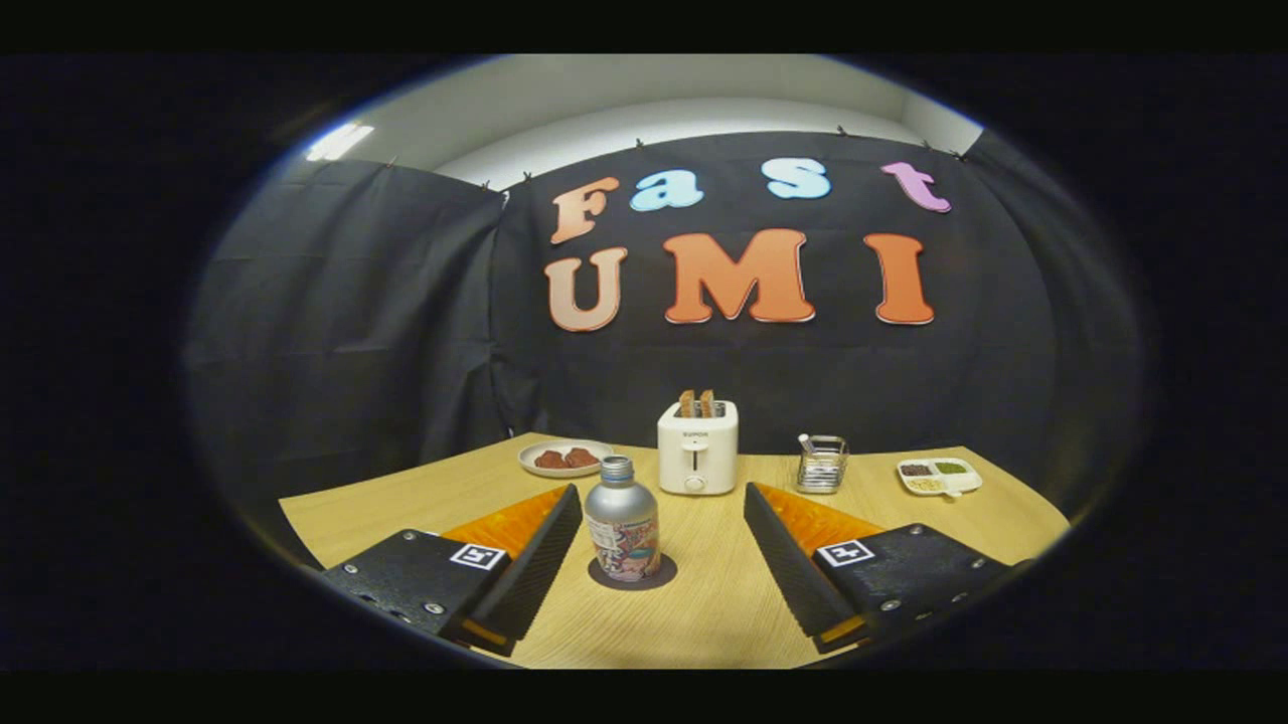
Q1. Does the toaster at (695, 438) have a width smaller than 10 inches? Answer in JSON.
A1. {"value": true}

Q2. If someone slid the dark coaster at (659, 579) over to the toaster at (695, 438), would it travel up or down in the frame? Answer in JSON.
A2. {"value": "up"}

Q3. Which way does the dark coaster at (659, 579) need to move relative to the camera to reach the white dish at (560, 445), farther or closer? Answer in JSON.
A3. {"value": "farther"}

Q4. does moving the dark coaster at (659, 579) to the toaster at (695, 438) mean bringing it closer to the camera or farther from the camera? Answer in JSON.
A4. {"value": "farther"}

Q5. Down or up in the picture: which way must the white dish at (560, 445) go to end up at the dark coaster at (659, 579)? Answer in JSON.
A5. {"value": "down"}

